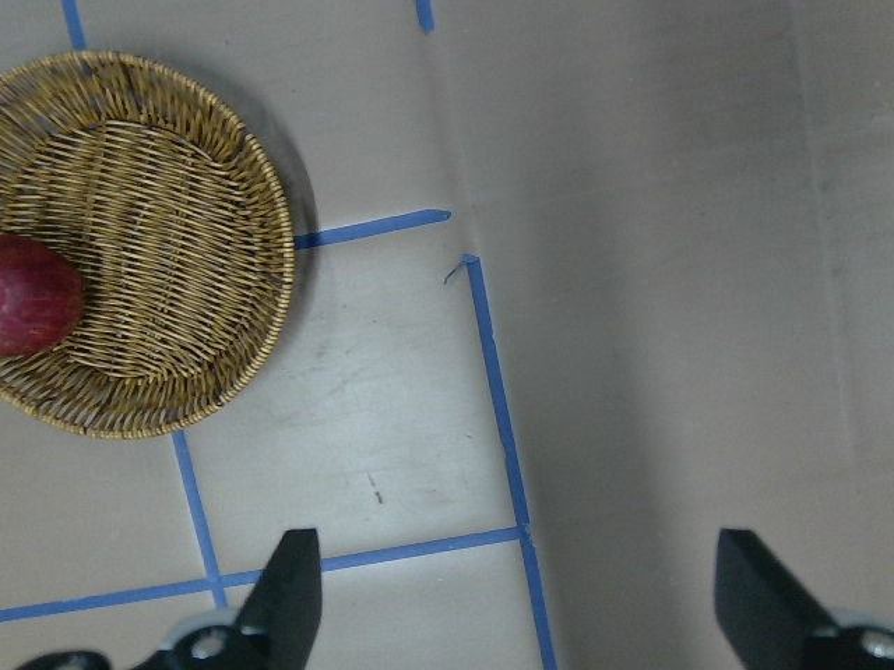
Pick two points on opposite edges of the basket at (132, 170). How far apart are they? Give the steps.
True size ≈ 24.3 cm
Edges: (147, 60), (147, 436)
Apparent size = 436 − 60 = 376 px
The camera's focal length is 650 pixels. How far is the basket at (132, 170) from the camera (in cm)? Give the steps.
Depth = focal length × true size ÷ apparent size = 650 × 24.3 ÷ 376 = 42.0 cm
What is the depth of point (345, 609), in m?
0.50
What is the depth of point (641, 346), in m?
0.46
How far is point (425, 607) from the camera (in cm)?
49.6
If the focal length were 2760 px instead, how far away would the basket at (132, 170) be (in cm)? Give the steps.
Depth = focal length × true size ÷ apparent size = 2760 × 24.3 ÷ 376 = 178.4 cm
